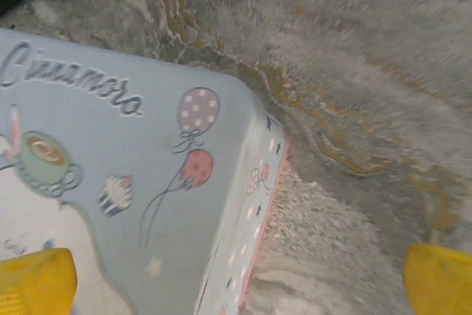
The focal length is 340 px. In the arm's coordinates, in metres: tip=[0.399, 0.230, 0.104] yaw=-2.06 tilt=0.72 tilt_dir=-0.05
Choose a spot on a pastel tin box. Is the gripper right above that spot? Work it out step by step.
Pastel tin box: at (137, 163)
Going straight down, the gripper lands at: (299, 236)
Error right in the picture ≈ -0.043 m
Error up in the picture ≈ 0.032 m
Picture right, in the arm's axes = (cos(yaw), sin(yaw)) = (cos(-2.06), sin(-2.06)) = (-0.470, -0.883)
Picture up, in the arm's axes = (-sin(yaw), cos(yaw)) = (0.883, -0.470)
Move = error right * picture right + error up * picture up = -0.043 * (-0.470, -0.883) + 0.032 * (0.883, -0.470) = (0.048, 0.023) m
New position = tip + move = (0.399, 0.230) + (0.048, 0.023) = (0.447, 0.253) m
Length of the move = sqrt(0.048^2 + 0.023^2) = 0.053 m
Lined up (within 0.02 m)? 0.053 >= 0.02, so no
